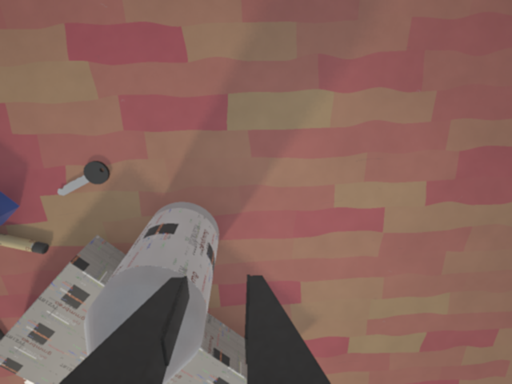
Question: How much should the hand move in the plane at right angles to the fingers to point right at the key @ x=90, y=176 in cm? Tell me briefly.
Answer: Just 13.0 cm to the left and 0.5 cm up.

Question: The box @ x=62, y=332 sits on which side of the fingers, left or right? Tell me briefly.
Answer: Left, judging by the image.

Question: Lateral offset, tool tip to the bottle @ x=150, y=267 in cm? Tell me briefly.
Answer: Should be 4.6 cm to the left.

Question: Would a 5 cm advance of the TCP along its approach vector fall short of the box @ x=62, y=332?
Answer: Yep

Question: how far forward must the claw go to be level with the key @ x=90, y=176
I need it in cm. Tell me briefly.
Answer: Still 14.5 cm.

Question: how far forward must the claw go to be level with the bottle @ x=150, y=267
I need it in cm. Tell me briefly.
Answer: Around 4.6 cm to go.

